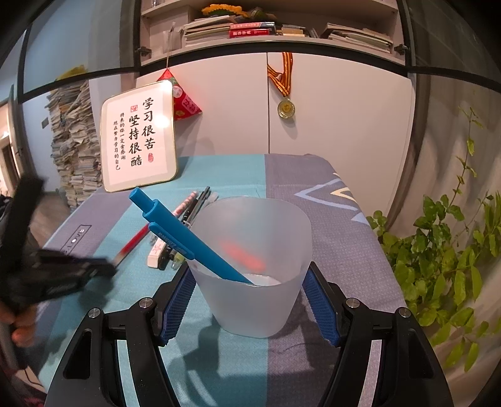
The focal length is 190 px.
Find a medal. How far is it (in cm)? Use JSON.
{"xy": [286, 108], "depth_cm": 53.3}
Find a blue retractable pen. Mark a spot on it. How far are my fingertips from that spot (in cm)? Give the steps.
Where the fingertips would meet: pixel (250, 267), depth ~ 12.9 cm
Blue retractable pen: pixel (175, 233), depth ~ 8.1 cm
Ahead = object depth - fingertip depth = 8.1 - 12.9 = -4.8 cm
Right of the fingertips ~ -3.3 cm
Down from the fingertips ~ -2.8 cm
Straight-line distance = sqrt(ahead**2 + right**2 + down**2) = sqrt((-4.8)**2 + (-3.3)**2 + (-2.8)**2) = 6.5 cm
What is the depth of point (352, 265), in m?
0.191
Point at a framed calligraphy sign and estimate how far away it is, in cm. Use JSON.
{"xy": [139, 141], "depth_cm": 35.3}
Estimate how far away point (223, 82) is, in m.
0.525
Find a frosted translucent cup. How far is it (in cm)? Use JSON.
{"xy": [255, 266], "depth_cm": 16.8}
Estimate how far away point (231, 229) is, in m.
0.145
